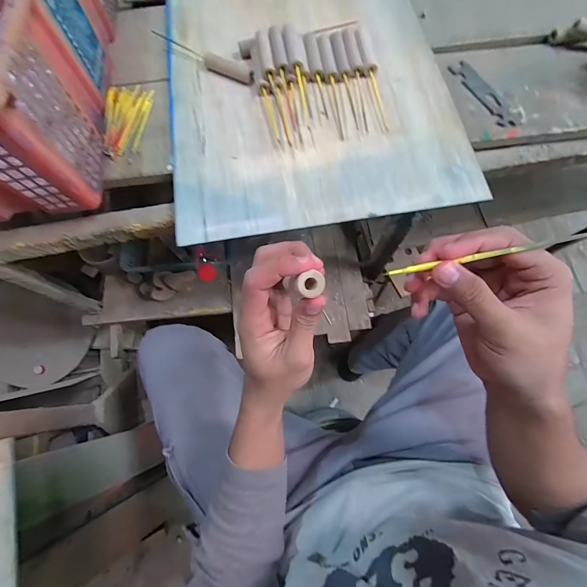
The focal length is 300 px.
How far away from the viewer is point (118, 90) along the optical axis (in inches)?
18.17

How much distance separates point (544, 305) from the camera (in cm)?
18.7

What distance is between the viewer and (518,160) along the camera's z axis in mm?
438

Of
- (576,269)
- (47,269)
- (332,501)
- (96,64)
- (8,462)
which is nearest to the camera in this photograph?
(8,462)

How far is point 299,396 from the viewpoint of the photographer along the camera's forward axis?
0.94 meters

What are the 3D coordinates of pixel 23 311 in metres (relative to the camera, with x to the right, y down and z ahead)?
(-0.751, 0.051, 0.847)

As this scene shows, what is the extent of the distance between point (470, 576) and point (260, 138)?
48.8cm

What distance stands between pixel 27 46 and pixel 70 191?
0.443 ft

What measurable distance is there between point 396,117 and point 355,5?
0.816ft

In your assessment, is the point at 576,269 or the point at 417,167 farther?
the point at 576,269

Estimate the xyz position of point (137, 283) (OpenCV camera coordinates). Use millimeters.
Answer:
(-355, -23, 693)

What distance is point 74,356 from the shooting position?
2.922 feet

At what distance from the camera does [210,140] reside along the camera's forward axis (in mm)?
427

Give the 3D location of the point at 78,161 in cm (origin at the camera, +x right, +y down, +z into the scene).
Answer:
(-26.0, -16.0, 36.8)

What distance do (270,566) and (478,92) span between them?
0.66m

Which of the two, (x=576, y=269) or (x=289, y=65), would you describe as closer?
(x=289, y=65)

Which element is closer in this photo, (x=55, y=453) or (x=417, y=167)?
(x=417, y=167)

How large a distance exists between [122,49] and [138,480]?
0.83 metres

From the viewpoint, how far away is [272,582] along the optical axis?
29.6cm

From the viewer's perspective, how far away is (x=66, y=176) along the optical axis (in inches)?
13.51

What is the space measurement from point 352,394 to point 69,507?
0.70 meters

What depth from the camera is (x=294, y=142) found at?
417 millimetres

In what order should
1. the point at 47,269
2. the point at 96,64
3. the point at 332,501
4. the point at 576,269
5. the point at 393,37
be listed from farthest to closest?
the point at 576,269 → the point at 47,269 → the point at 393,37 → the point at 96,64 → the point at 332,501
